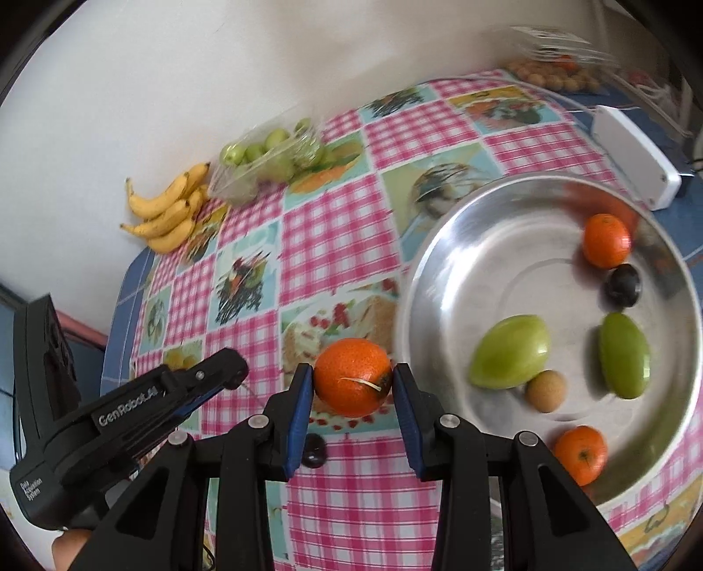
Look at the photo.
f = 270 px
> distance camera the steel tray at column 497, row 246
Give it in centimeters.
The camera is 18.1 centimeters from the steel tray at column 497, row 246.
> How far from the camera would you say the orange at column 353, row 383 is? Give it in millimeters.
I'd estimate 112 millimeters.
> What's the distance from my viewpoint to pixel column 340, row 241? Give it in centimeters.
That's 25.7 centimeters.
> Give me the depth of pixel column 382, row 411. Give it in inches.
Roughly 7.1 inches from the viewpoint.
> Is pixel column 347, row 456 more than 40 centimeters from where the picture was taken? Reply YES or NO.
NO
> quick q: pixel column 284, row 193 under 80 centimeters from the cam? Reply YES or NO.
YES
